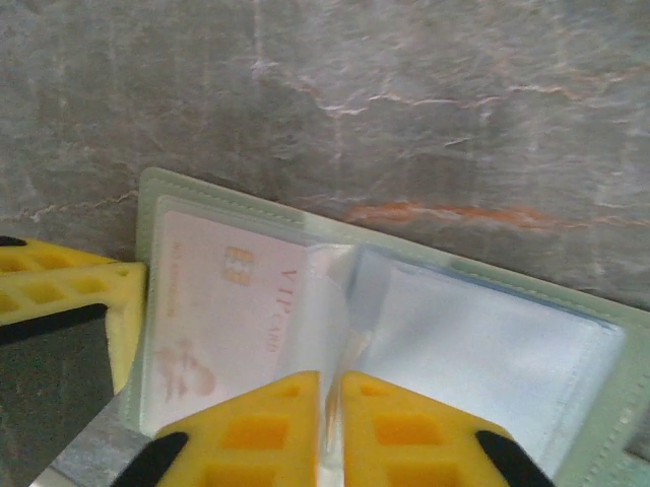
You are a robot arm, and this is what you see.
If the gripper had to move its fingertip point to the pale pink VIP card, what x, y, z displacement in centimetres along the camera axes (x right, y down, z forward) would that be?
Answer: (-3.3, -2.2, 3.5)
